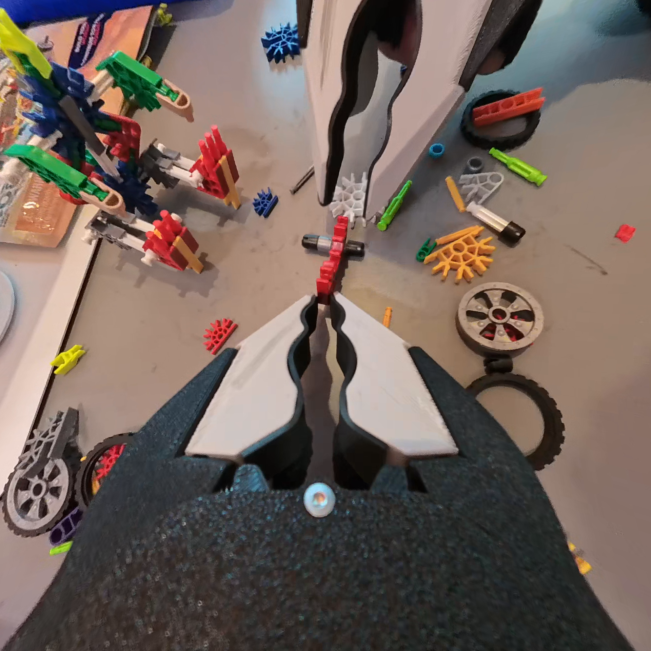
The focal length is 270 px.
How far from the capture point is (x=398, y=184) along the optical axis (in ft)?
0.436

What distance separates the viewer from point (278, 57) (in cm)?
22.6

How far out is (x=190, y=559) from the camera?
0.144 ft

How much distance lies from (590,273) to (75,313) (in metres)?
0.319

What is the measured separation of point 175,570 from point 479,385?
136 mm

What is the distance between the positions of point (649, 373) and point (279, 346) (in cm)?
17.5

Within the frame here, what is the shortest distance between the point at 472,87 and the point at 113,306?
0.957 ft

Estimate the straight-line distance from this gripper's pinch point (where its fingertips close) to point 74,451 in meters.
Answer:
0.173

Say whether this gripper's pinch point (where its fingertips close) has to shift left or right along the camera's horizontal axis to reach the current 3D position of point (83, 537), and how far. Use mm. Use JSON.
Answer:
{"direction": "left", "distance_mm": 44}

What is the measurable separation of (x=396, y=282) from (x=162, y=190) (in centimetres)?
19.0

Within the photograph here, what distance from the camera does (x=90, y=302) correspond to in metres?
0.190

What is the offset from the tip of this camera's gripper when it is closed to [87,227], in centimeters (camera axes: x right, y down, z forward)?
(-14.7, -4.5, 1.7)

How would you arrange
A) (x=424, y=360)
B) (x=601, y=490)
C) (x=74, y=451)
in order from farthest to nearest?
1. (x=74, y=451)
2. (x=601, y=490)
3. (x=424, y=360)

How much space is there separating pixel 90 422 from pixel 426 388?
19.6 cm

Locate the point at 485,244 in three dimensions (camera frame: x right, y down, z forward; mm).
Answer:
(92, -46, 156)

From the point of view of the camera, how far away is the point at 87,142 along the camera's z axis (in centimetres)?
14.2

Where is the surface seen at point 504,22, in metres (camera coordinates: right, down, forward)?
(0.060, -0.101, 0.091)

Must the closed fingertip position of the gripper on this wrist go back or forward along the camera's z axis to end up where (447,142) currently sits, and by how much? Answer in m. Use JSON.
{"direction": "forward", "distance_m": 0.031}

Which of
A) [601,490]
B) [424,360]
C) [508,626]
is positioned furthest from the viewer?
[601,490]

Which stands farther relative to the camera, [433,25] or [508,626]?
[433,25]

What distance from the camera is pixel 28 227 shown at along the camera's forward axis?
0.205 metres

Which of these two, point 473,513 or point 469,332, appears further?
point 469,332

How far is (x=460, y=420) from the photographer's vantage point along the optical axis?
0.071 m

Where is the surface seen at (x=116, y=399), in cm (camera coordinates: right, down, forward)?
(-12.8, 4.6, 16.7)

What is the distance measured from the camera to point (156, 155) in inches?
7.13

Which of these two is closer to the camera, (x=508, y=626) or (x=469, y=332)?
(x=508, y=626)

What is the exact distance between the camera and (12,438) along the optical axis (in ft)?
0.545
